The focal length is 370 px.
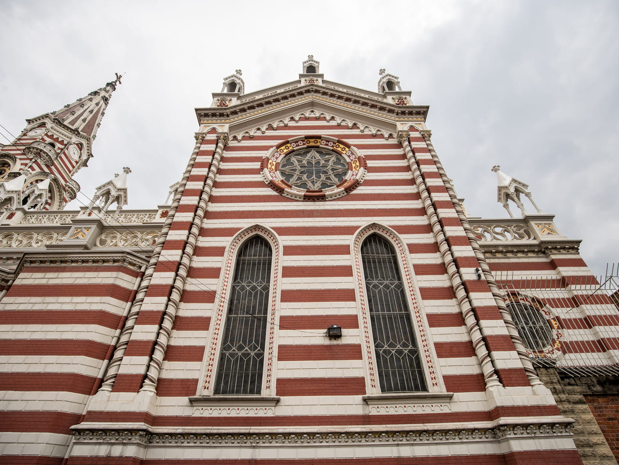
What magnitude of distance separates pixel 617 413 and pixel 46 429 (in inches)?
504

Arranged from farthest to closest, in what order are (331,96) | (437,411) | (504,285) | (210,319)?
(331,96) → (504,285) → (210,319) → (437,411)

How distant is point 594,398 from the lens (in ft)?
27.7

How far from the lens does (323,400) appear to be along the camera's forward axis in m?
8.73

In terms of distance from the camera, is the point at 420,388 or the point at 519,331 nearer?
the point at 420,388

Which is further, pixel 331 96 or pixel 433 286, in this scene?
pixel 331 96

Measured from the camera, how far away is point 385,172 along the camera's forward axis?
1418cm

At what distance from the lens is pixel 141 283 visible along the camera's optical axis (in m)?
10.5

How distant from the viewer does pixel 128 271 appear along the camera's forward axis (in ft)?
37.2

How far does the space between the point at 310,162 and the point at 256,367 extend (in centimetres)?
857

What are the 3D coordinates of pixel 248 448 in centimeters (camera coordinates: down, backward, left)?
(470, -802, 133)

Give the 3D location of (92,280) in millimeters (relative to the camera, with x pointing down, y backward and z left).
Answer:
(1414, -10891, 6400)

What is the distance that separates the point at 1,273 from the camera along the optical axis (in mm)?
11283

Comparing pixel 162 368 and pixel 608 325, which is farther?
pixel 608 325

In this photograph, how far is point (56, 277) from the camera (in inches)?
433

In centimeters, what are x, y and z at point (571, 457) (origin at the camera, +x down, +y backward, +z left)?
(461, -749, -538)

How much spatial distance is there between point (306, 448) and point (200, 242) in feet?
22.4

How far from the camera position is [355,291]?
421 inches

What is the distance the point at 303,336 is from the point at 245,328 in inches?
67.8

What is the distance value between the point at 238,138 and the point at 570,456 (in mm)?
14638

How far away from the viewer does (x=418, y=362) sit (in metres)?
9.64

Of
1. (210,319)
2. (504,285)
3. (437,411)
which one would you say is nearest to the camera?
(437,411)

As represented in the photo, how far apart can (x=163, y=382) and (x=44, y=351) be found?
3263mm
